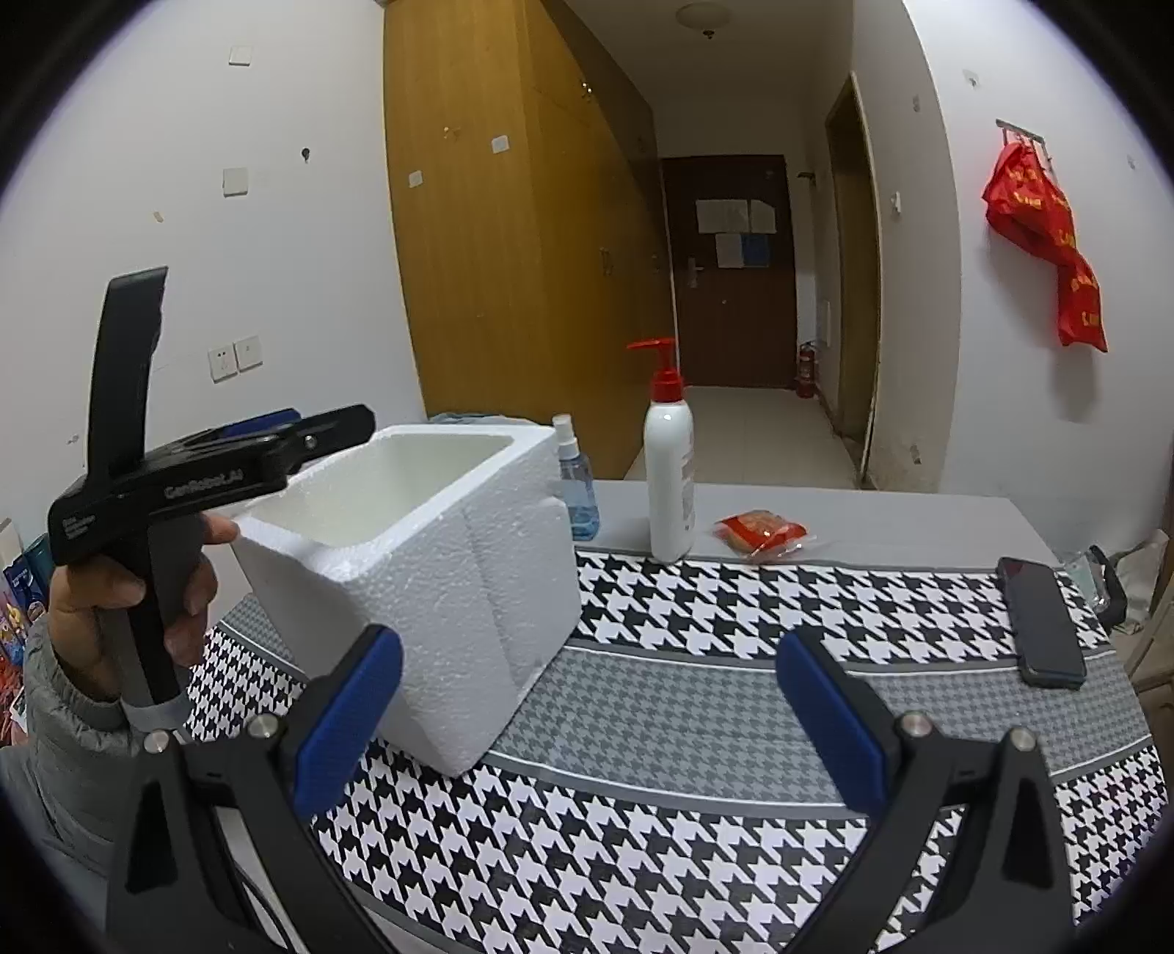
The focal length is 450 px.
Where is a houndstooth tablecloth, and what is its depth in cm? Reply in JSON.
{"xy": [695, 608], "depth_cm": 35.4}
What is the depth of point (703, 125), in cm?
265.3
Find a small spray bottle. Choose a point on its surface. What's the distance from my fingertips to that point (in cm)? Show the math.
Where the fingertips would meet: at (591, 623), depth ≈ 12.9 cm
Small spray bottle: at (577, 483), depth ≈ 45.0 cm
Forward = object depth - fingertip depth = 45.0 - 12.9 = 32.1 cm
Right of the fingertips ≈ -1.2 cm
Down from the fingertips ≈ -5.2 cm
Distance = sqrt(forward^2 + right^2 + down^2) = sqrt(32.1^2 + (-1.2)^2 + (-5.2)^2) = 32.5 cm
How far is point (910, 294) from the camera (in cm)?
117.5
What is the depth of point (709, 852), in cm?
17.6
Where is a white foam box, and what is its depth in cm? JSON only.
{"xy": [469, 580], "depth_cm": 22.2}
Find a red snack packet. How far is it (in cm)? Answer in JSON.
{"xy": [764, 532], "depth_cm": 39.6}
